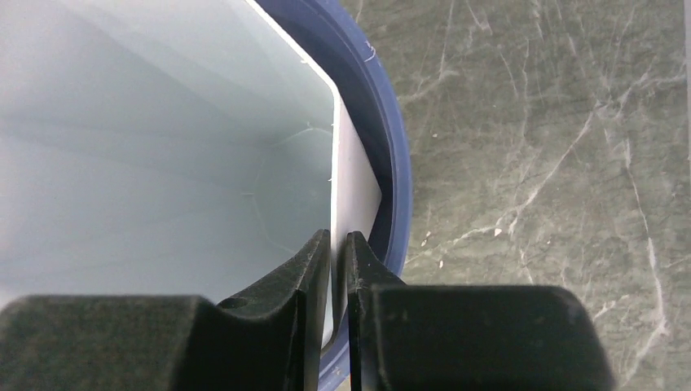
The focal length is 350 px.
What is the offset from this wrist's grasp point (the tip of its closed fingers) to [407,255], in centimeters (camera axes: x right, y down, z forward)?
(7.3, 5.6, 27.9)

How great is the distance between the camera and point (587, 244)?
0.39m

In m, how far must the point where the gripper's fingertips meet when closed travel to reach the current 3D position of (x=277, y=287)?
0.07

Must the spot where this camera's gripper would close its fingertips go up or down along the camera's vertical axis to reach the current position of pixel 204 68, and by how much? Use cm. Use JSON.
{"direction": "up", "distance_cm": 9.5}

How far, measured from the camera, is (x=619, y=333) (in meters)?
0.38

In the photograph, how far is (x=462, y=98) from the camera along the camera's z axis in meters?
0.42

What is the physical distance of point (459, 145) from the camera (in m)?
0.42

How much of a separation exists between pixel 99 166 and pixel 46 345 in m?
0.26

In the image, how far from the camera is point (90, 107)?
0.21 meters

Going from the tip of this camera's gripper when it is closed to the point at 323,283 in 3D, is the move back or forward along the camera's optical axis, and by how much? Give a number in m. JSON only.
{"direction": "back", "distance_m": 0.036}

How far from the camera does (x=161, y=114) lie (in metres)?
0.24

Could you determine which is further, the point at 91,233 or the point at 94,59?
the point at 91,233

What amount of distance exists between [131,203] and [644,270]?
502 mm

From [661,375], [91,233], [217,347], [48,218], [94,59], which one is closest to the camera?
[217,347]

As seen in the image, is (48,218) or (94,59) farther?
(48,218)

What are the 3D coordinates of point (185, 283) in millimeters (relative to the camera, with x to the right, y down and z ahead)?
(-140, 75, 295)

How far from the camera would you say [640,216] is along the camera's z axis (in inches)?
15.03

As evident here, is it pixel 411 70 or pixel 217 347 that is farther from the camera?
pixel 411 70

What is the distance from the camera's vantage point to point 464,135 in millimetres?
419

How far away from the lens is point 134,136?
0.808 feet

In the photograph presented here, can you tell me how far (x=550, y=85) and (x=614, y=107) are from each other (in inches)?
2.84

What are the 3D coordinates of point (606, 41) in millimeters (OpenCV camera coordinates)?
(286, -171, 392)

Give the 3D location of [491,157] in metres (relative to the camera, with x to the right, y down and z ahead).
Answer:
(0.164, -0.042, 0.412)

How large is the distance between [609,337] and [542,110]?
263 millimetres

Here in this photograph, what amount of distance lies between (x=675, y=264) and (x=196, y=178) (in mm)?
492

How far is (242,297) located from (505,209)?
388mm

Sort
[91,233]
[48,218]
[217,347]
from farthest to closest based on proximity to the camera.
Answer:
[91,233] → [48,218] → [217,347]
